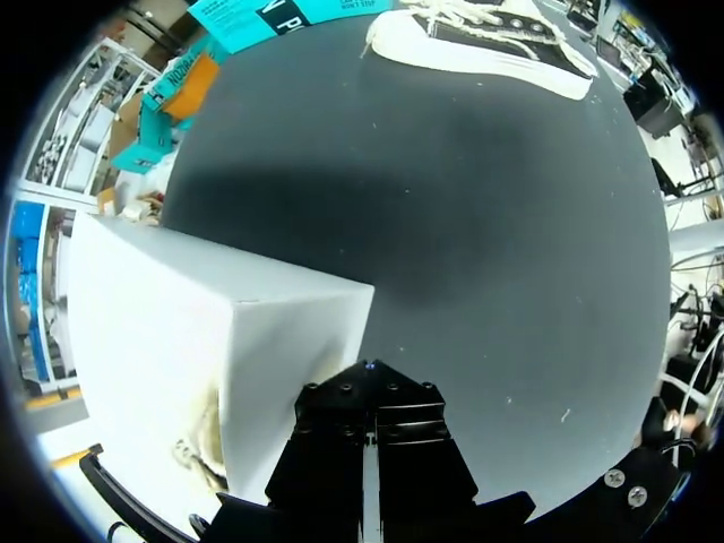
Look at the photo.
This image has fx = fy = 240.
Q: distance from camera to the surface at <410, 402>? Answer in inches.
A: The camera is 3.3 inches from the surface at <410, 402>.
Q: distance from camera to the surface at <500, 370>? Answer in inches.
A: The camera is 6.1 inches from the surface at <500, 370>.
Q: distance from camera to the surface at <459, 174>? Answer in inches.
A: The camera is 6.4 inches from the surface at <459, 174>.
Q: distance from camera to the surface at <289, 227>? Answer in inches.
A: The camera is 7.2 inches from the surface at <289, 227>.
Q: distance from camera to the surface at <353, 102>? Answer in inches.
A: The camera is 7.0 inches from the surface at <353, 102>.
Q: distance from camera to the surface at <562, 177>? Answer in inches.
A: The camera is 5.8 inches from the surface at <562, 177>.
